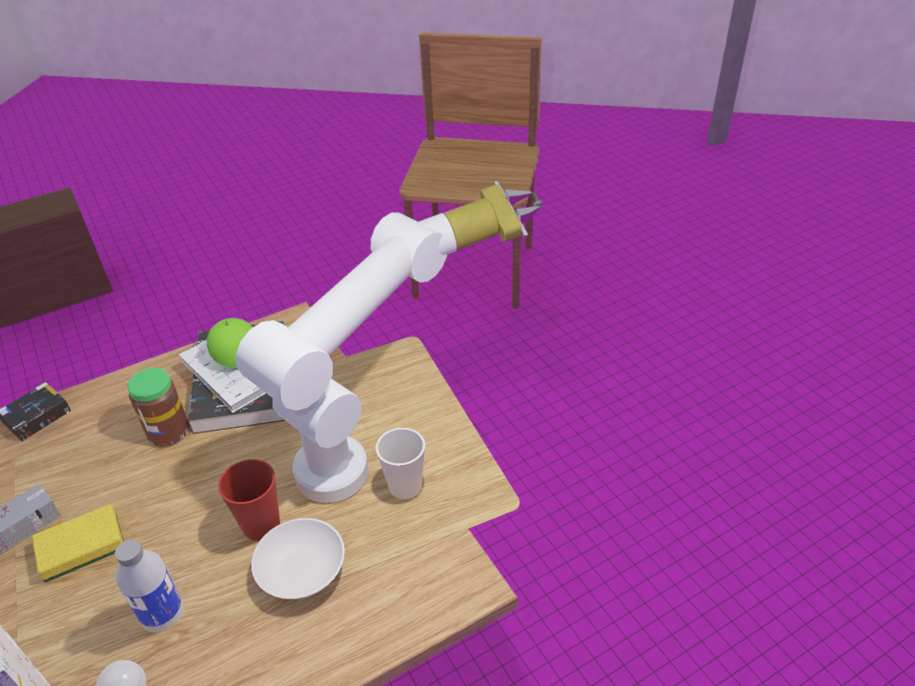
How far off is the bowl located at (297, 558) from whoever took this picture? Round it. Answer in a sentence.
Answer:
The camera is 110 centimeters from the bowl located at (297, 558).
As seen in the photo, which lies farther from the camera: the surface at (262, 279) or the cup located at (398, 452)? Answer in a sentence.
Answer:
The surface at (262, 279) lies farther out.
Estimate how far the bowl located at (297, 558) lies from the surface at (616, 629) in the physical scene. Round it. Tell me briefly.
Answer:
Looks like 113 centimeters.
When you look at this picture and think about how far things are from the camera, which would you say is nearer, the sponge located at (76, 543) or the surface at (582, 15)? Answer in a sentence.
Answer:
The sponge located at (76, 543) is closest.
